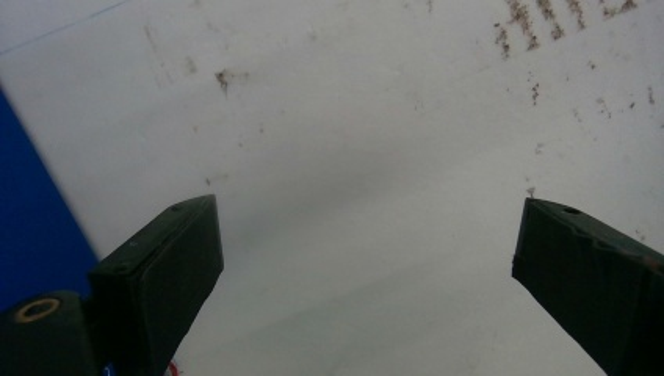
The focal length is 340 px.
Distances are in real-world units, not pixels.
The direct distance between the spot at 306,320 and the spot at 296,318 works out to 0.4 centimeters.
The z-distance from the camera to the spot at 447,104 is 14.6 centimeters.
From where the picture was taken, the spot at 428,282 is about 15.9 centimeters away.
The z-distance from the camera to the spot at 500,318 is 16.5 centimeters.
